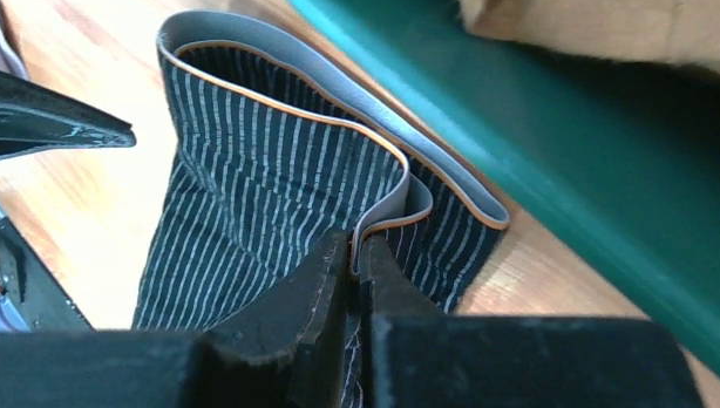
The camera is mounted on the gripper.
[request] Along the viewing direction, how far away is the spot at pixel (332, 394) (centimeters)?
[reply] 10 centimeters
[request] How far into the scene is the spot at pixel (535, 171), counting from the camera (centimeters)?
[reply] 6 centimeters
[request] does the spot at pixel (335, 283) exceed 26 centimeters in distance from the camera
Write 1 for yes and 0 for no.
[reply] 0
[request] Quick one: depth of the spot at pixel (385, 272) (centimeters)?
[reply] 11 centimeters
